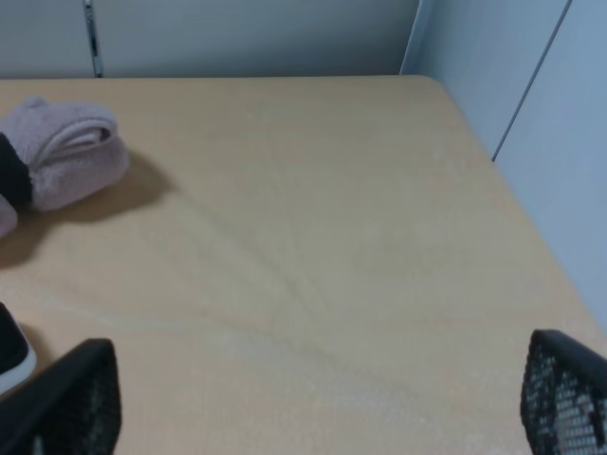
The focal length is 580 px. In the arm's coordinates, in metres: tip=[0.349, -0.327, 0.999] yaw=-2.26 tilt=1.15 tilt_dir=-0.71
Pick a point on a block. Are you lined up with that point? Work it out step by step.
Block: pixel (10, 354)
Where the gripper would land, going straight down: below the picture
Offset right in the picture ≈ -0.172 m
Offset up in the picture ≈ 0.142 m
Picture right, in the arm's axes = (cos(yaw), sin(yaw)) = (cos(-2.26), sin(-2.26)) = (-0.636, -0.772)
Picture up, in the arm's axes = (-sin(yaw), cos(yaw)) = (0.772, -0.636)
Move = offset right * picture right + offset up * picture up = -0.172 * (-0.636, -0.772) + 0.142 * (0.772, -0.636) = (0.219, 0.042) m
Target = tip + move = (0.349, -0.327) + (0.219, 0.042) = (0.568, -0.285) m
Distance to move = sqrt(0.219^2 + 0.042^2) = 0.223 m
Lined up (within 0.02 m)? 0.223 >= 0.02, so no
